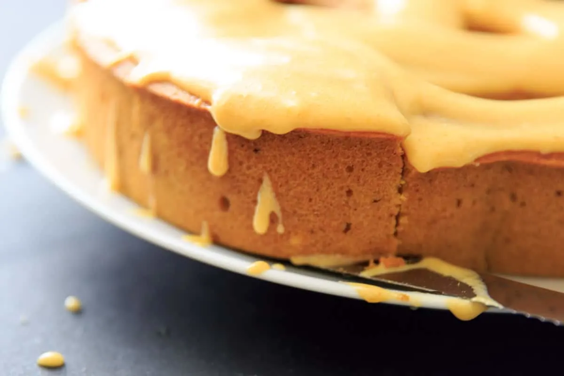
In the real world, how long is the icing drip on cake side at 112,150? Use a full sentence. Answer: The true length of the icing drip on cake side at 112,150, not its pixel size, is 3.3 cm.
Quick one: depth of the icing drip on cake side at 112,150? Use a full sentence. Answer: From the viewpoint of this photo, the icing drip on cake side at 112,150 is 37.0 cm away.
